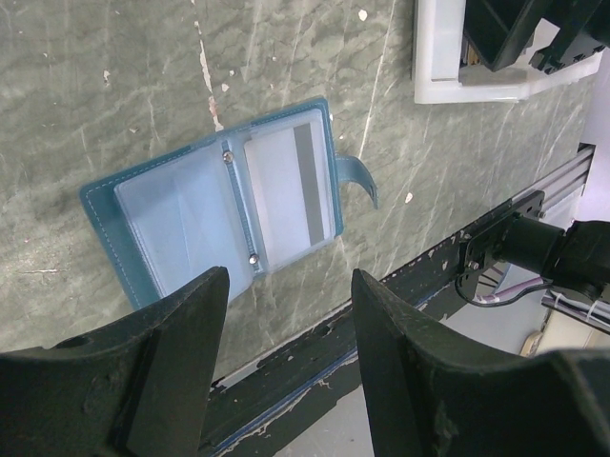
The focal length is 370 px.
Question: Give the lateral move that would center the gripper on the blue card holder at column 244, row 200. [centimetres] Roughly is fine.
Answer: 4 centimetres left

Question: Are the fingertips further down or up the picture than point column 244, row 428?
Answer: up

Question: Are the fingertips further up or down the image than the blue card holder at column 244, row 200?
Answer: down

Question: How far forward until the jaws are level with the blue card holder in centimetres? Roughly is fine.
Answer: 7 centimetres

